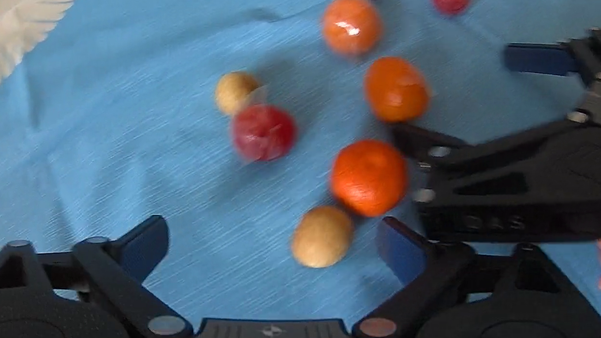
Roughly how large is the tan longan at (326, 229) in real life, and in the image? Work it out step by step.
Real size ≈ 2.9 cm
Opposite edges: (308, 267), (337, 207)
Apparent size = √((337 - 308)² + (267 - 207)²) = 67 px
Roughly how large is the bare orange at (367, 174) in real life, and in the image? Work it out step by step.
Real size ≈ 3.6 cm
Opposite edges: (338, 152), (400, 200)
Apparent size = √((400 - 338)² + (200 - 152)²) = 78 px
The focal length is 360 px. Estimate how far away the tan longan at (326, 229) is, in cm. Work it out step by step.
Distance from the camera = focal length · real size / apparent size = 360 · 2.9 / 67 = 15.6 cm
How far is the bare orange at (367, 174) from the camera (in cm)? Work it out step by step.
Distance from the camera = focal length · real size / apparent size = 360 · 3.6 / 78 = 16.6 cm
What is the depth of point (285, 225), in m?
0.165
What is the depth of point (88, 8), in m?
0.271
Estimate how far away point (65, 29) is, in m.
0.259
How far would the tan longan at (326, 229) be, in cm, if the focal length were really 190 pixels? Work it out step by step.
Distance from the camera = focal length · real size / apparent size = 190 · 2.9 / 67 = 8.2 cm
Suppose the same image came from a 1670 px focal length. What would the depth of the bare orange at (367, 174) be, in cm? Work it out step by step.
Distance from the camera = focal length · real size / apparent size = 1670 · 3.6 / 78 = 77.1 cm
